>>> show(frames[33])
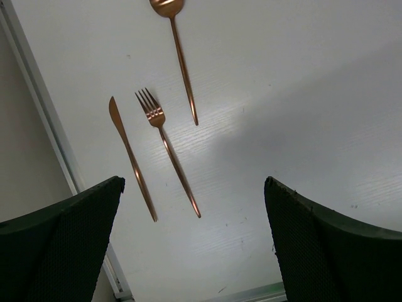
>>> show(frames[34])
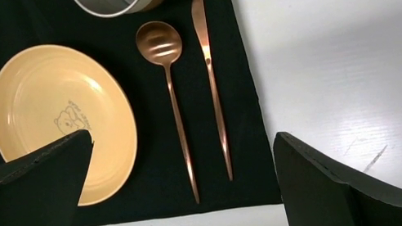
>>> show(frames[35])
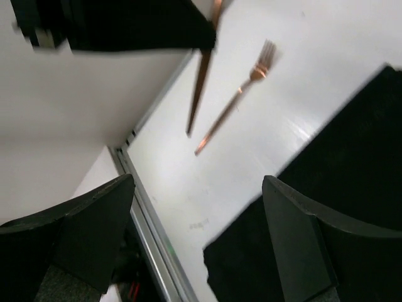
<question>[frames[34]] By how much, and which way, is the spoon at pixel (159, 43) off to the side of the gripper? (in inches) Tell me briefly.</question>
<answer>Maybe 1.2 inches to the left.</answer>
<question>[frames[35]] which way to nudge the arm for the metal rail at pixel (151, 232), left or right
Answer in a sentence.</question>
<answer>Pretty sure it's left.</answer>
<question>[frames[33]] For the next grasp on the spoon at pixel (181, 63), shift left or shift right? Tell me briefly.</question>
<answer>Going by the photo, left.</answer>
